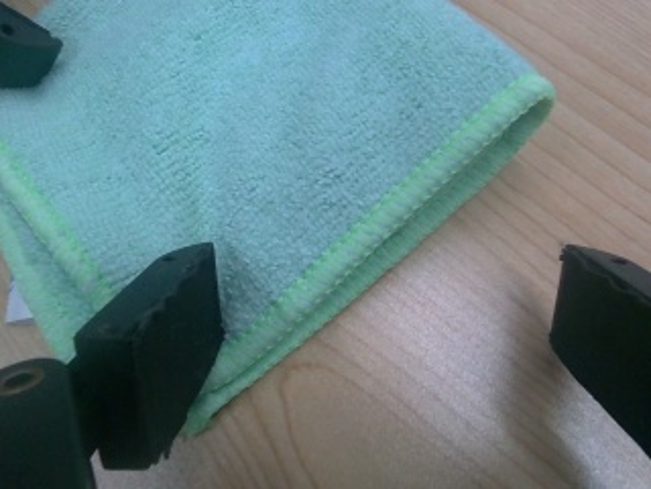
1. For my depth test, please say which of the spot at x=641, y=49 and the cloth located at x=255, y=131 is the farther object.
spot at x=641, y=49
